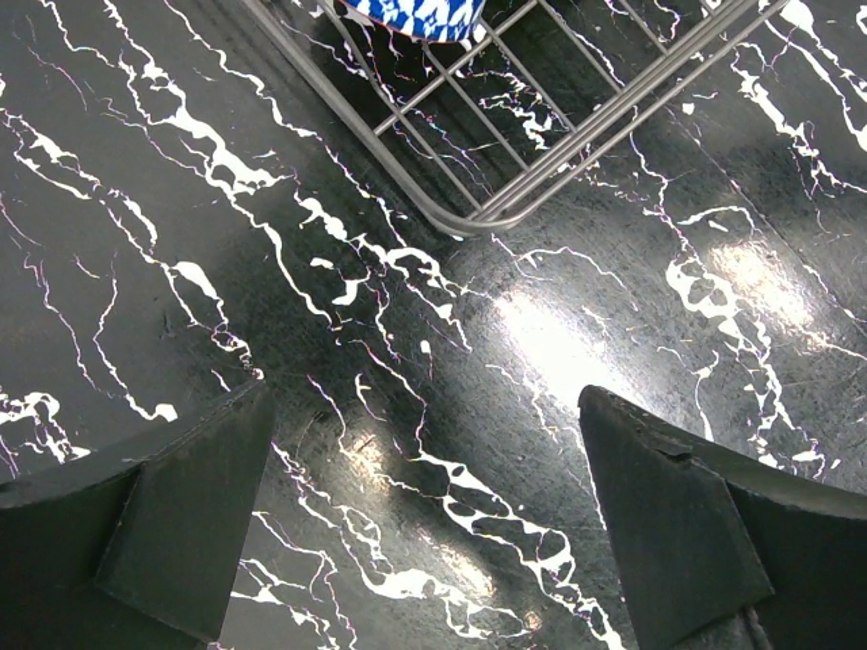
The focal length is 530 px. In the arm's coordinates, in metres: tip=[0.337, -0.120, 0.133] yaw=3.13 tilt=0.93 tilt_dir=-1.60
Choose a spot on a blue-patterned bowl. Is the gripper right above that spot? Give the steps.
Blue-patterned bowl: at (440, 20)
Spot straight below the gripper: (424, 381)
Gap right in the image ≈ 0.003 m
Gap up in the image ≈ 0.140 m
Image right, in the arm's axes = (cos(yaw), sin(yaw)) = (cos(3.13), sin(3.13)) = (-1.000, 0.012)
Image up, in the arm's axes = (-sin(yaw), cos(yaw)) = (-0.012, -1.000)
Move = gap right × image right + gap up × image up = 0.003 × (-1.000, 0.012) + 0.140 × (-0.012, -1.000) = (-0.005, -0.140) m
Goal = tip + move = (0.337, -0.120) + (-0.005, -0.140) = (0.332, -0.260) m
Length of the move = √((-0.005)² + (-0.140)²) = 0.140 m
Lined up (within 0.02 m)? 0.140 ≥ 0.02, so no
